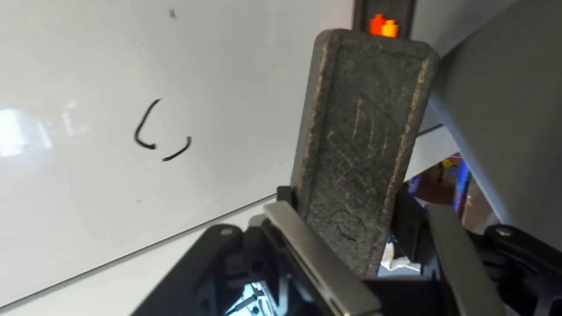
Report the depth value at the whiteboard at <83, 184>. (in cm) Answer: 29.5
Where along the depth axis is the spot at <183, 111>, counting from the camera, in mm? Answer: 324
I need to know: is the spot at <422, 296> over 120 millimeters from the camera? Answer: no
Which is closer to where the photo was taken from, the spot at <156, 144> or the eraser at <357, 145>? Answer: eraser at <357, 145>
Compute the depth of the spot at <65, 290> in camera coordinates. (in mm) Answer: 346
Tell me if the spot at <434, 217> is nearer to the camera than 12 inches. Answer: yes
